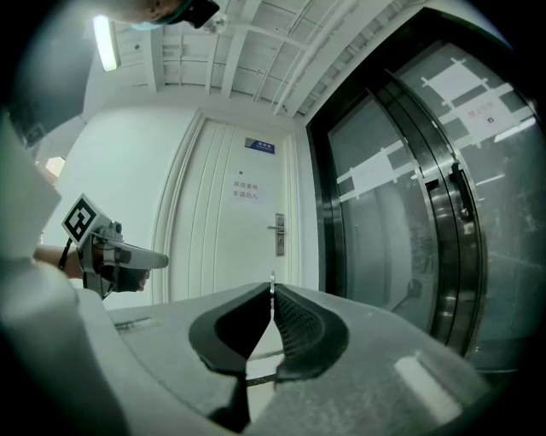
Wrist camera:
What depth would a depth sensor at the camera report for the point at (351, 131)? Roughly is fine. Write numbers in words. ninety-two centimetres
camera to the point at (250, 209) distance pls
Roughly is fine. Write numbers in words. ninety-three centimetres
distance camera the point at (217, 111)
Roughly is fine. Write numbers in words. ninety-two centimetres
What's the camera's distance to the point at (322, 283)? Roughly is fine. Write numbers in words. ninety-seven centimetres
I'd like the distance from the camera to the point at (169, 235). Roughly is fine. Write numbers in words. sixty-five centimetres
